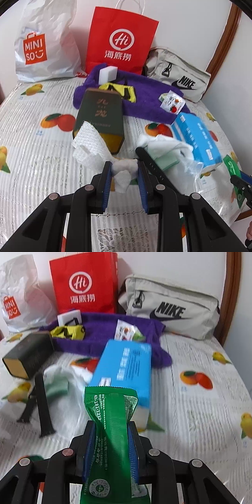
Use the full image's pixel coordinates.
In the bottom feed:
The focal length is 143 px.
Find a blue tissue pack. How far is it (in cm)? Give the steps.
Position in the image: (124, 368)
Opposite edges: (90, 381), (150, 385)
Span in pixels = sqrt((150 - 90)^2 + (385 - 381)^2) = 60 px
True span ≈ 8.6 cm
Distance = focal length * true span / span in pixels = 143 * 8.6 / 60 = 20.5 cm
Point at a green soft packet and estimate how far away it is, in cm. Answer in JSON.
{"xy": [110, 416], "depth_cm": 12.0}
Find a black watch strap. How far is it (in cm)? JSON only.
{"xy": [40, 402], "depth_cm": 23.2}
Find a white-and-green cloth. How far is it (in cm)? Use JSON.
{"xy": [61, 381], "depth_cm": 24.7}
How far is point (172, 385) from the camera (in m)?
0.266
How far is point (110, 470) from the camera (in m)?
0.094
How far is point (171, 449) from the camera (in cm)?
18.2
